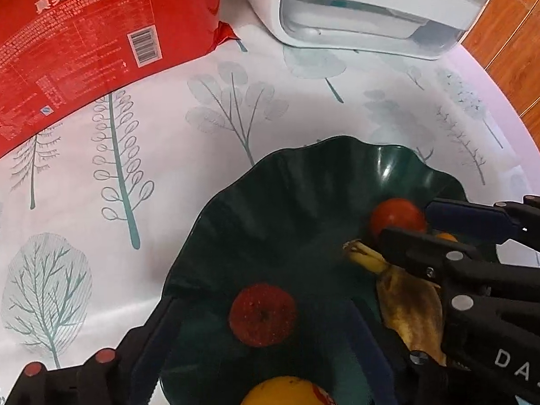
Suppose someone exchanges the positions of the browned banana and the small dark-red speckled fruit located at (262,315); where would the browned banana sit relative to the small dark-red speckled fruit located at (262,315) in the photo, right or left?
left
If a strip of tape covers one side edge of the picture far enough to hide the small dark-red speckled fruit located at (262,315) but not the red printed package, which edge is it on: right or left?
right
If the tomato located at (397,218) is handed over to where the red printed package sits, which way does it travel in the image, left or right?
left
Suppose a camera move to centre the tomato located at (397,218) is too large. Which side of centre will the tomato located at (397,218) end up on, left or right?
left
